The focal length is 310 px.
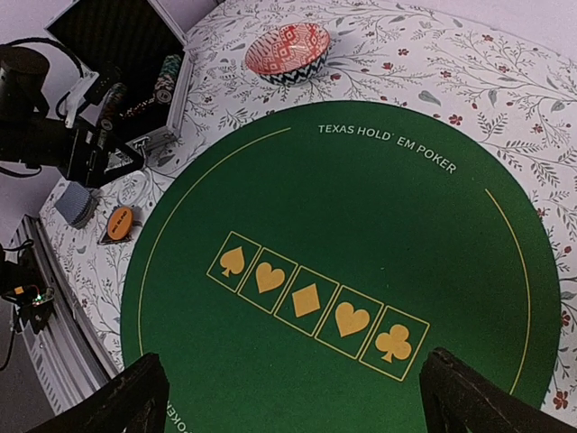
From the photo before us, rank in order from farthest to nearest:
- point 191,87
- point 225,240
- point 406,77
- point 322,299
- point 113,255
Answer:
point 191,87 → point 113,255 → point 406,77 → point 225,240 → point 322,299

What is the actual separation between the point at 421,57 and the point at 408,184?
0.209 meters

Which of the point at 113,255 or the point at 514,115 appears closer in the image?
the point at 514,115

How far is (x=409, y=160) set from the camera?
0.996 feet

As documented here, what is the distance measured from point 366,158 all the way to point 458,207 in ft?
0.361

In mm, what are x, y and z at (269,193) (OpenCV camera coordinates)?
(-23, -23, 340)

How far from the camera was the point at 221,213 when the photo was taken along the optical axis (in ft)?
1.142

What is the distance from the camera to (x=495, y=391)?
0.058m

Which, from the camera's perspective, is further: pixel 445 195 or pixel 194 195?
pixel 194 195

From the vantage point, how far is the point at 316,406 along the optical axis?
0.766 ft

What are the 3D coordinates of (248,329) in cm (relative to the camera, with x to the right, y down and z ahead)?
(-4.0, 11.1, 28.2)

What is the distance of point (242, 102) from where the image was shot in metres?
0.424

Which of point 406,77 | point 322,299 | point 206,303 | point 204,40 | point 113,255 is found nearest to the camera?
point 322,299

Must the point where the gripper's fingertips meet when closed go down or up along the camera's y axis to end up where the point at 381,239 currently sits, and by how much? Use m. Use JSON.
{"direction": "up", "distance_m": 0.029}

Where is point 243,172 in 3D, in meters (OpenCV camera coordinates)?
(-0.055, -0.050, 0.363)

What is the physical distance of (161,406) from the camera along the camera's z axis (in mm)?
88

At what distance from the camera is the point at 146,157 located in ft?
1.449

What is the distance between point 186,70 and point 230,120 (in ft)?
0.548

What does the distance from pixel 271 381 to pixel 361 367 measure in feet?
0.273

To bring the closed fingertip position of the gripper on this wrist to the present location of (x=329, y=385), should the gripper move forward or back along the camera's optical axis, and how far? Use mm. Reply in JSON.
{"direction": "forward", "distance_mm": 146}

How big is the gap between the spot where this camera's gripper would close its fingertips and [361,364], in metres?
0.175

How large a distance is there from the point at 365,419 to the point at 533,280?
195 mm

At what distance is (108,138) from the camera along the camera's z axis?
0.293 m

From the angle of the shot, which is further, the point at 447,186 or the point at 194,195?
the point at 194,195

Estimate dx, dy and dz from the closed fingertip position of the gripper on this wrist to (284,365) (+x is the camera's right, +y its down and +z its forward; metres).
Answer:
(-0.006, 0.085, 0.164)

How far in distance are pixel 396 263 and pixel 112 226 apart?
1.192ft

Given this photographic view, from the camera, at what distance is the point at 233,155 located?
1.246ft
